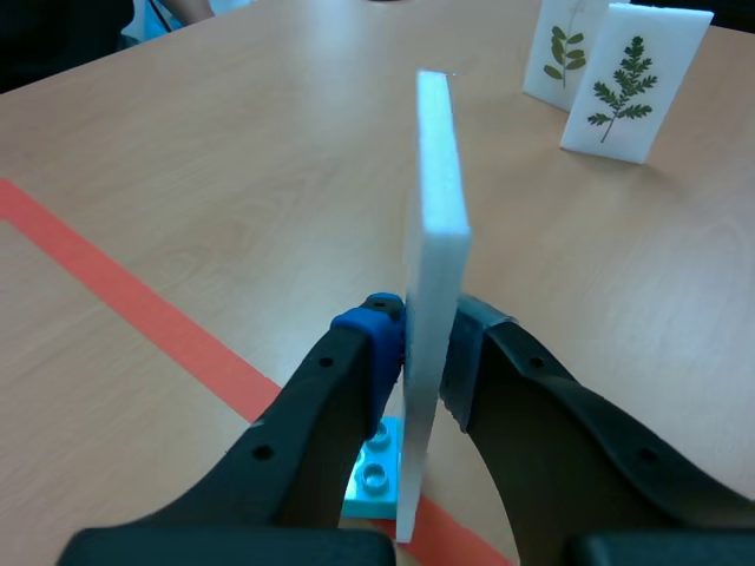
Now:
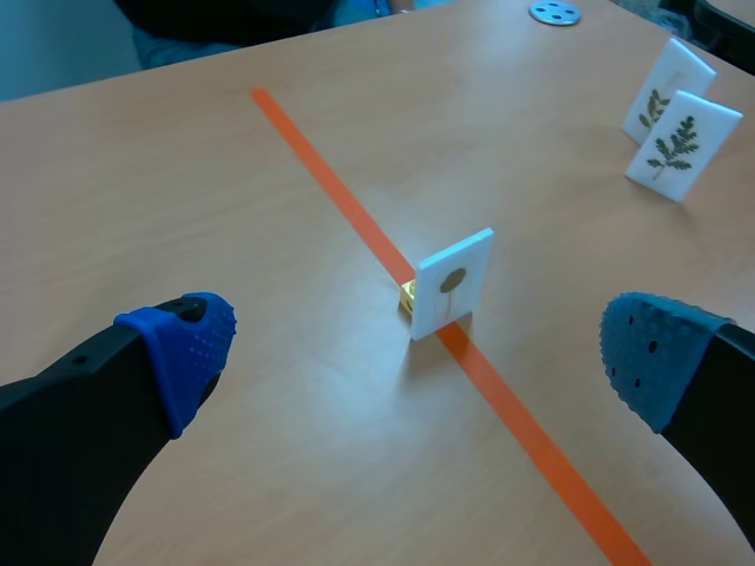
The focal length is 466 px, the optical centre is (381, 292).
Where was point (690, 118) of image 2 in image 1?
[638, 39]
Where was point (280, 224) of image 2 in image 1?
[23, 410]
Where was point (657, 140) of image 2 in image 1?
[596, 86]
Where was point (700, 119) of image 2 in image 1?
[652, 37]
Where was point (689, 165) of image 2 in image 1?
[649, 108]
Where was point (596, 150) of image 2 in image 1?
[512, 124]
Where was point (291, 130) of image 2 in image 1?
[38, 219]
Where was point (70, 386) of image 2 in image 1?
on the gripper
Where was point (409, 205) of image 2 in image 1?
[272, 288]
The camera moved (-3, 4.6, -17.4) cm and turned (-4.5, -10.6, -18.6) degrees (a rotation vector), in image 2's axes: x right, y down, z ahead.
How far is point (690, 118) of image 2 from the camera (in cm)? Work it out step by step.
Match in image 1: (638, 39)
Lens distortion: small
Without the rotation = (638, 39) rotated by (4.5, 10.6, 18.6) degrees = (872, 78)
Shift in x = 872 − 690 = 182 px
Pixels from centre = 872 − 381 = 491 px
Depth = (focal length × move right − pixels from centre × move ahead) / shift = (466 × (-3) − 491 × (-17.4)) / 182 = (-1398 − (-8543.4)) / 182 = 7145.4 / 182 = 39.3 cm
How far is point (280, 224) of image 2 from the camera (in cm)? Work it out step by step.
Match in image 1: (23, 410)
Lens distortion: small
Without the rotation = (23, 410) rotated by (4.5, 10.6, 18.6) degrees = (135, 269)
Shift in x = 135 − 280 = -145 px
Pixels from centre = 135 − 381 = -246 px
Depth = (focal length × move right − pixels from centre × move ahead) / shift = (466 × (-3) − (-246) × (-17.4)) / (-145) = (-1398 − 4280.4) / (-145) = -5678.4 / (-145) = 39.2 cm
